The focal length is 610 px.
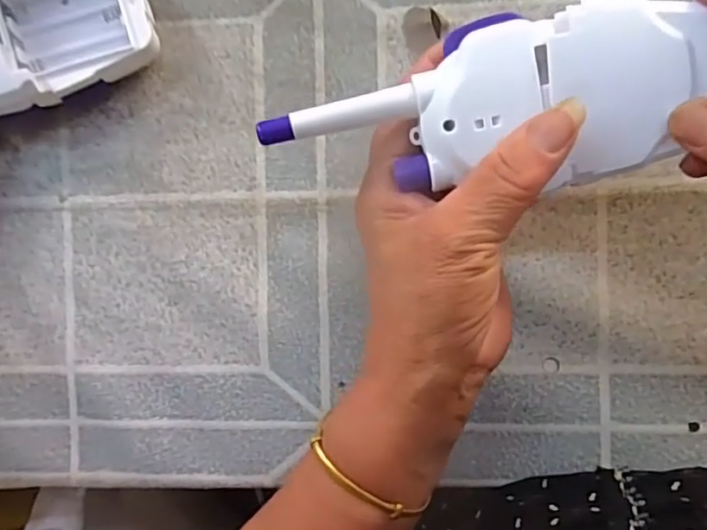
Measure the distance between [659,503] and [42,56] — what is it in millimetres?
348

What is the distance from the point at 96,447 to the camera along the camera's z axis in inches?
12.90

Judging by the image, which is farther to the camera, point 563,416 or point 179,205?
point 179,205

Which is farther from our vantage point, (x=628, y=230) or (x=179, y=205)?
(x=179, y=205)

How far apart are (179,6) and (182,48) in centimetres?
2.1

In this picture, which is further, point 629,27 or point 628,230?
point 628,230

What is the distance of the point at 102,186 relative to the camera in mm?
328

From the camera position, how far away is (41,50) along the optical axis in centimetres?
31.4

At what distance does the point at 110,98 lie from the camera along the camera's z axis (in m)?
0.328

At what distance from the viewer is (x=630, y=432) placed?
0.288 meters

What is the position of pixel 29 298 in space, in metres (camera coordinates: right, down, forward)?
(-0.171, 0.019, 0.335)

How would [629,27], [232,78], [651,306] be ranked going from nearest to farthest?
[629,27]
[651,306]
[232,78]

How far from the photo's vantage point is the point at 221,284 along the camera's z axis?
0.318m

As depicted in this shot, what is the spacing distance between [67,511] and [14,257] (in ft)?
0.835

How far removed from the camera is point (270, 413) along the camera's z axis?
0.315 meters

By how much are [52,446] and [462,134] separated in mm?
267

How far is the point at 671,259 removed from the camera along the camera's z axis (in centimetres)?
29.0

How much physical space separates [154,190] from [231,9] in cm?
9.8

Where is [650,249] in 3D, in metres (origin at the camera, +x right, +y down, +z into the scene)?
(0.144, -0.007, 0.291)

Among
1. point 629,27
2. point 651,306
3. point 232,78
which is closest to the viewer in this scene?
point 629,27

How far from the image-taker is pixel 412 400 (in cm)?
23.7

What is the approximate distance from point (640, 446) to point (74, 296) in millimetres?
298

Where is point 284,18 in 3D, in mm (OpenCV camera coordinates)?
(-34, -122, 317)
